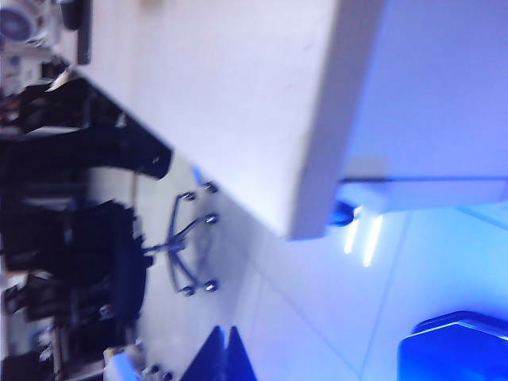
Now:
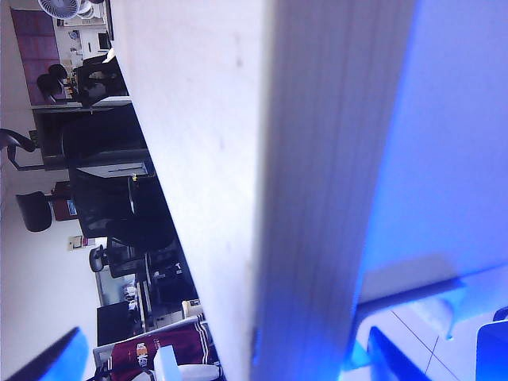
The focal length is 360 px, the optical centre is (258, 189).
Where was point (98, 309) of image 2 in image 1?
[4, 361]
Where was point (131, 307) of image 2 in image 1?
[42, 358]
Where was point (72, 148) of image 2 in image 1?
[13, 169]
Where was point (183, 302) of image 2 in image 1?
[106, 351]
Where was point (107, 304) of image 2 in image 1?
[14, 355]
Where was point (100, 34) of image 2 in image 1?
[42, 63]
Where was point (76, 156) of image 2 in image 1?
[16, 178]
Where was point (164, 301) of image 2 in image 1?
[84, 349]
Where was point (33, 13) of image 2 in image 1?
out of view
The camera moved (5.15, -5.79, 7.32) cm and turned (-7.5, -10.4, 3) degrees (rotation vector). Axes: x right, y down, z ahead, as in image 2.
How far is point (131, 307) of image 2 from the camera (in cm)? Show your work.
Match in image 1: (42, 358)
Lens distortion: small
Corrected for the turn = (42, 358) rotated by (7.5, 10.4, -3) degrees = (137, 301)
Disparity in x = 137 - 131 = 6 px, too small to triangulate
Depth: about 360.0 cm
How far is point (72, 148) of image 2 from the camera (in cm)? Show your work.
Match in image 1: (13, 169)
Lens distortion: small
Corrected for the turn = (13, 169) rotated by (7.5, 10.4, -3) degrees = (95, 136)
Disparity in x = 95 - 72 = 23 px
Pixels from centre = 95 - 258 = -163 px
Depth = (focal length * move right - pixels from centre * move ahead) / disparity = (360 * 5.15 - (-163) * 7.32) / 23 = (1854 - (-1193.16)) / 23 = 3047.16 / 23 = 132.5 cm
